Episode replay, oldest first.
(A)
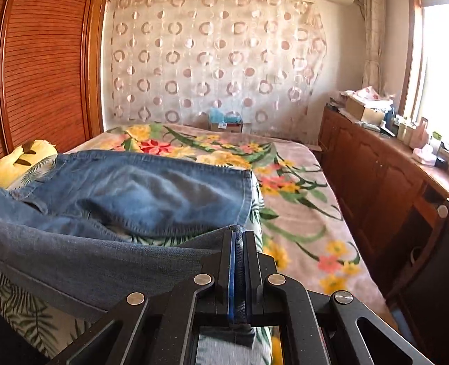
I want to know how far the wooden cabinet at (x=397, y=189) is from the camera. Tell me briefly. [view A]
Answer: 1.06 metres or so.
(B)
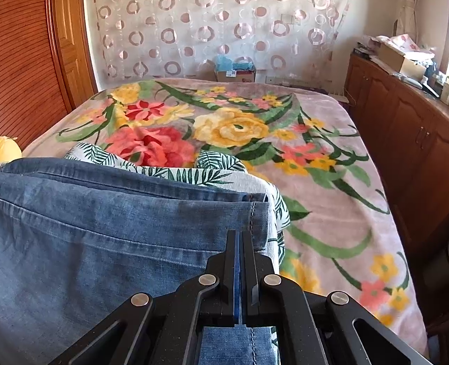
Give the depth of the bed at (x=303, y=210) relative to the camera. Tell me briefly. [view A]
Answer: It's about 0.87 metres away.
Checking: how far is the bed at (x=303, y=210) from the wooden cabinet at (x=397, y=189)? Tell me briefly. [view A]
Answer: 0.71 metres
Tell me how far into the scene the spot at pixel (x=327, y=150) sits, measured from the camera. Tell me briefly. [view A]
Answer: Around 2.03 metres.
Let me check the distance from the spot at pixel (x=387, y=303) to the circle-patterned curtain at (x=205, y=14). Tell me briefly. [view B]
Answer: Roughly 2.05 metres in a straight line.
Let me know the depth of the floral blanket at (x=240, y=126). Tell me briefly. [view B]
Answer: It's 0.86 metres away.
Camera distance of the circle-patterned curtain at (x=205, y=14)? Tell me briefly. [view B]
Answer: Close to 1.51 metres.
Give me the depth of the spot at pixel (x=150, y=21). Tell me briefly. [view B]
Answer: 1.54 metres.
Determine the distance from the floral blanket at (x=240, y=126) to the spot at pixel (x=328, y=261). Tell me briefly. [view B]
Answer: 0.59 metres
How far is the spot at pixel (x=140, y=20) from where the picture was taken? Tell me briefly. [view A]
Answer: I'd say 1.83 metres.
